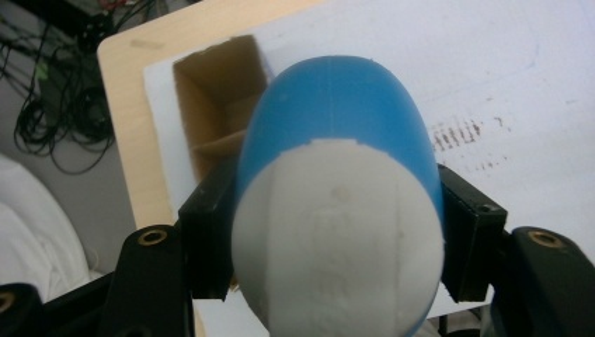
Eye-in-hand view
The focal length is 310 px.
Can you see whether the point at 232,70 or the point at 23,94 is farther from the camera? -> the point at 23,94
Which object has the greater depth, the point at 39,166 or the point at 171,250? -> the point at 39,166
camera to the point at 41,103 distance pls
Measure in m. -> approximately 1.277 m
Please give distance of the point at 41,103 from the point at 470,45. Measure in m. -> approximately 1.579 m
